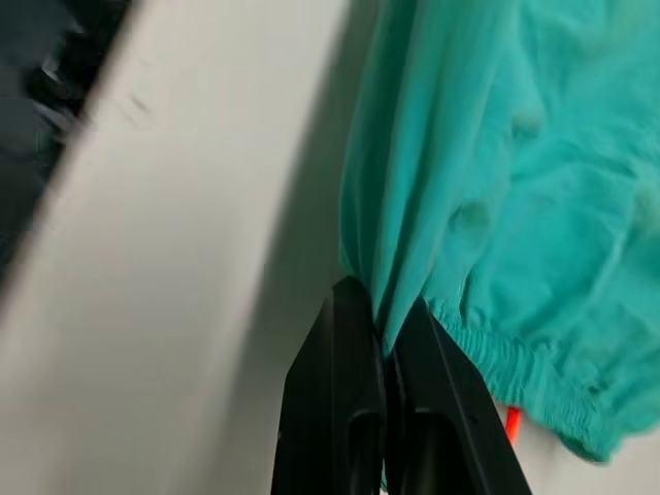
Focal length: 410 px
Input: Would you say the surface at column 585, row 266 or the surface at column 164, row 201 is farther from the camera?
Output: the surface at column 585, row 266
Input: i need the depth for the surface at column 626, row 94
A rough figure will do.
Output: 139 millimetres, roughly.
Input: How much is the distance from the surface at column 328, row 103 to the surface at column 164, row 201? A rough figure will do.
Output: 56 millimetres or so.
